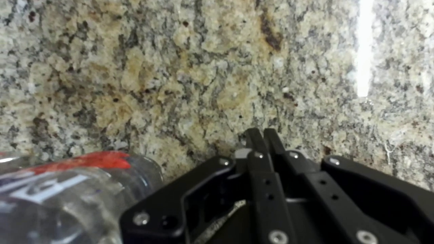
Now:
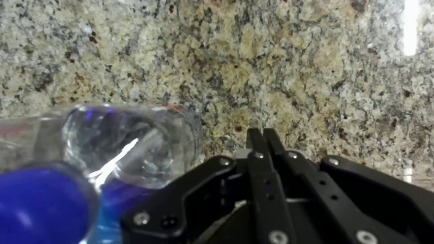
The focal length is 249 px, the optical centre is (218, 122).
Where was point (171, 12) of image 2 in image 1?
[31, 21]
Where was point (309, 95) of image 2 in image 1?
[209, 144]
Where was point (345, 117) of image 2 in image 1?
hidden
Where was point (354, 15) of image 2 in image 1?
[269, 52]
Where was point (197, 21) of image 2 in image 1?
[67, 36]
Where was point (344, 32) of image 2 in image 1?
[256, 70]
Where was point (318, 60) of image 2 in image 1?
[222, 101]
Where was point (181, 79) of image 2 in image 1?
[37, 110]
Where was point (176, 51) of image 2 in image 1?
[33, 72]
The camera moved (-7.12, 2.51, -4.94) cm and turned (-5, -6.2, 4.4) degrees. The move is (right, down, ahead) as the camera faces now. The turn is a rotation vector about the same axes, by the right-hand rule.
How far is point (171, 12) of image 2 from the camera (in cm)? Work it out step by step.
Same point in image 1: (31, 21)
Lens distortion: small
Corrected for the turn = (31, 21) rotated by (5, 6.2, -4.4) degrees = (57, 17)
Shift in x = 57 - 171 = -114 px
Pixels from centre = 57 - 218 = -161 px
Depth = (focal length × move right - pixels from centre × move ahead) / shift = (249 × (-7.12) - (-161) × (-4.94)) / (-114) = (-1772.88 - 795.34) / (-114) = -2568.22 / (-114) = 22.5 cm
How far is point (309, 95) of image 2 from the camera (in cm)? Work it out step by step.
Same point in image 1: (209, 144)
Lens distortion: small
Corrected for the turn = (209, 144) rotated by (5, 6.2, -4.4) degrees = (237, 122)
Shift in x = 237 - 309 = -72 px
Pixels from centre = 237 - 218 = 19 px
Depth = (focal length × move right - pixels from centre × move ahead) / shift = (249 × (-7.12) - 19 × (-4.94)) / (-72) = (-1772.88 - (-93.86)) / (-72) = -1679.02 / (-72) = 23.3 cm
